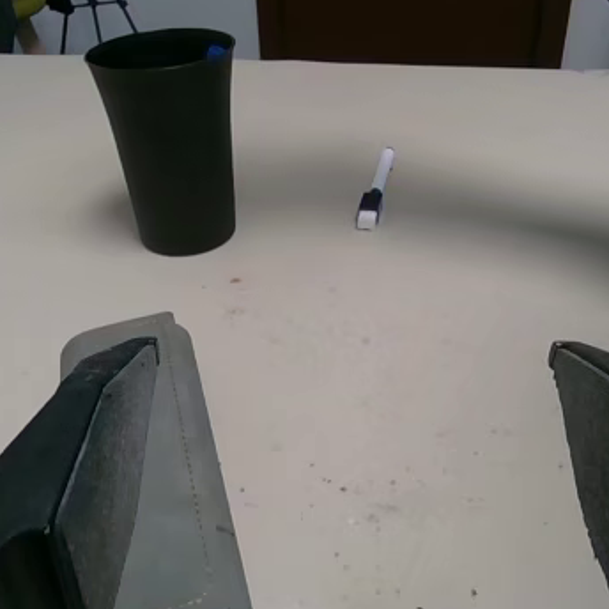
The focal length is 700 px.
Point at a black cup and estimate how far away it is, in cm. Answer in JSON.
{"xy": [163, 82], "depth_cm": 34.4}
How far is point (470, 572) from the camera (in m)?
0.23
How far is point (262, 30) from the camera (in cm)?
214.0
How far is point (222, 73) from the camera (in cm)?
36.1
